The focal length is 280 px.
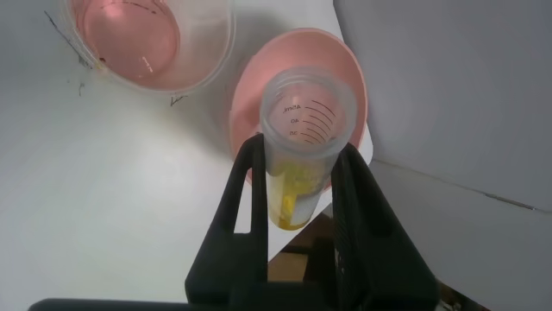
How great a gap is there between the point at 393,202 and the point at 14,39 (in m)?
0.532

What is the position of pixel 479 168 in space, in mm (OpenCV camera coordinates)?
(231, 12, 312)

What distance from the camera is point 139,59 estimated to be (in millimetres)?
223

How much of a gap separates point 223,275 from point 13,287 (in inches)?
9.72

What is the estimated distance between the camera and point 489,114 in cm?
26.3

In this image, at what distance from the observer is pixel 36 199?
21.0cm

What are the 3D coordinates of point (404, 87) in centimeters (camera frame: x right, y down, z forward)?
(15.0, -8.1, 31.8)

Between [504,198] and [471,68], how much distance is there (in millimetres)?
162

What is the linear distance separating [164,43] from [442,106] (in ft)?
0.921

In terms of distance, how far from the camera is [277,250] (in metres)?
0.362

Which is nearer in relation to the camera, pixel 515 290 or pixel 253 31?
pixel 253 31

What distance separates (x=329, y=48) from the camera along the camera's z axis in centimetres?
24.8

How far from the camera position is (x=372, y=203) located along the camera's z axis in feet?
0.298

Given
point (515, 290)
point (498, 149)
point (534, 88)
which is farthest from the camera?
point (515, 290)

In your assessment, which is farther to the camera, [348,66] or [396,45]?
[396,45]

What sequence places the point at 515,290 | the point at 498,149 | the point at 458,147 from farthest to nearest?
the point at 515,290
the point at 458,147
the point at 498,149

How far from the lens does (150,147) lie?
0.246 meters

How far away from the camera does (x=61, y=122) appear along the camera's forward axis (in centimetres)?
20.7

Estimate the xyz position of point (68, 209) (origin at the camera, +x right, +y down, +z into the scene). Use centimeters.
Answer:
(-16.5, 4.1, 22.3)

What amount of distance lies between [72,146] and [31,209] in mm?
56

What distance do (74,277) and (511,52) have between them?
40.4cm

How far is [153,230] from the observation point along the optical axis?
0.869 feet

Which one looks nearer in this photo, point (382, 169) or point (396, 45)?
point (396, 45)
